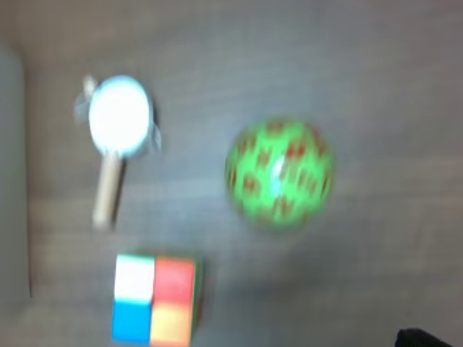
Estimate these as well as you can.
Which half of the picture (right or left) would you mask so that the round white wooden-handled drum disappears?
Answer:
left
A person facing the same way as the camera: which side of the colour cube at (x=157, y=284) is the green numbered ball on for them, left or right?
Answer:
right
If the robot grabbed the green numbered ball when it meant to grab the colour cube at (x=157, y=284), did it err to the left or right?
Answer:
right
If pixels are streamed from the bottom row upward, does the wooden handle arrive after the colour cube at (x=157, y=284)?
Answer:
yes
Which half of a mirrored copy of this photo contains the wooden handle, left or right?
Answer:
right
